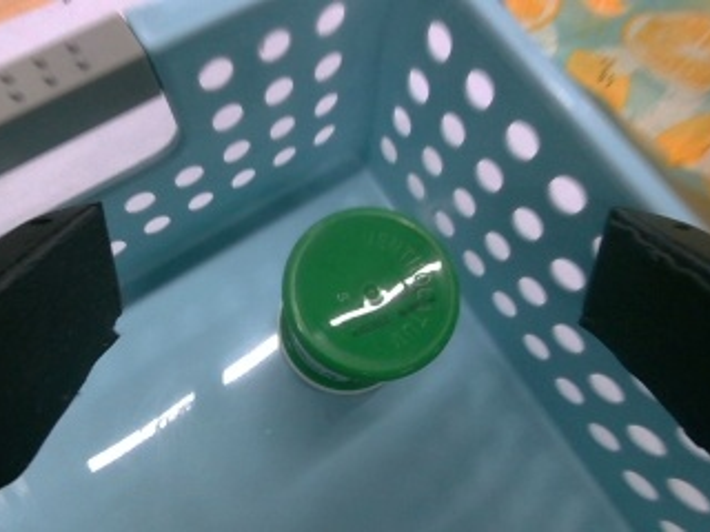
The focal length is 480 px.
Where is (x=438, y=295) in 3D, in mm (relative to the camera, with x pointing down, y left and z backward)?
(7, -18, -107)

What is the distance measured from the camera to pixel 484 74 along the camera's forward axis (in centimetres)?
10.6

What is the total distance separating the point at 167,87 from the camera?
100 millimetres

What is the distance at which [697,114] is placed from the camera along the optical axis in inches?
6.56

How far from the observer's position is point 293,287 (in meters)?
0.107

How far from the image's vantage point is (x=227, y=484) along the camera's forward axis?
14.2 cm

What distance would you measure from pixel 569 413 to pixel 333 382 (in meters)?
0.073

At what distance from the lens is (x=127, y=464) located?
0.139 meters

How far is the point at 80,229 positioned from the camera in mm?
73

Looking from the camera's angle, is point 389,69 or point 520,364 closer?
point 389,69

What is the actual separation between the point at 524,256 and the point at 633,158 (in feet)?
0.127

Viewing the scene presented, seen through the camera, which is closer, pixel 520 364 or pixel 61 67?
pixel 61 67

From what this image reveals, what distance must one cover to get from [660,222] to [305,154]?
0.344 ft

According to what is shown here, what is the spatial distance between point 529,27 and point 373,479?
7.13 inches

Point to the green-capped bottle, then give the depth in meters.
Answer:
(367, 300), 0.107 meters

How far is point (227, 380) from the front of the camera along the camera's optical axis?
15.0cm

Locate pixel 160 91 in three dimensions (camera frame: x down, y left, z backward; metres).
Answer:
(-0.037, 0.041, -0.099)

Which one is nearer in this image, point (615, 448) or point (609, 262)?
point (609, 262)
